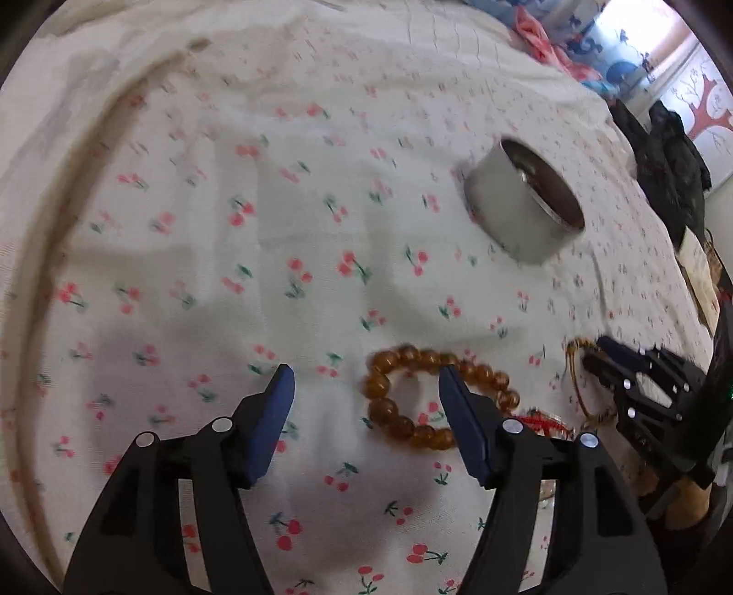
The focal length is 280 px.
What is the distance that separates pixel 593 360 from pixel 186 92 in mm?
394

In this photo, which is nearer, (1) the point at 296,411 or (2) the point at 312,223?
(1) the point at 296,411

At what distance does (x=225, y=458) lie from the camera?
0.061m

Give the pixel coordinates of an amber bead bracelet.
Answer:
(431,398)

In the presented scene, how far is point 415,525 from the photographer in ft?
0.300

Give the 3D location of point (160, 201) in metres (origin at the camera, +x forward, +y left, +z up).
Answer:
(0.112, 0.106, 0.050)

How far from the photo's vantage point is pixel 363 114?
195 millimetres

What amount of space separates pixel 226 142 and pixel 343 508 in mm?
194

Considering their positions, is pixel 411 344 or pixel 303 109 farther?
pixel 303 109

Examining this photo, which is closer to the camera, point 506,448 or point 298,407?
point 506,448

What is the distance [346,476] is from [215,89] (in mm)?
289

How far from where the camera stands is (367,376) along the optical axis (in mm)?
126

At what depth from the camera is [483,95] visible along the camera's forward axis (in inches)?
11.20

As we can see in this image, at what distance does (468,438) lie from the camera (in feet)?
0.263

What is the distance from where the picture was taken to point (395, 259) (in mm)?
143

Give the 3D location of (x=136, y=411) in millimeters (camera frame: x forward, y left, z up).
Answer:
(85, 99, -49)

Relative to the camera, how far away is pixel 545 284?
0.179m
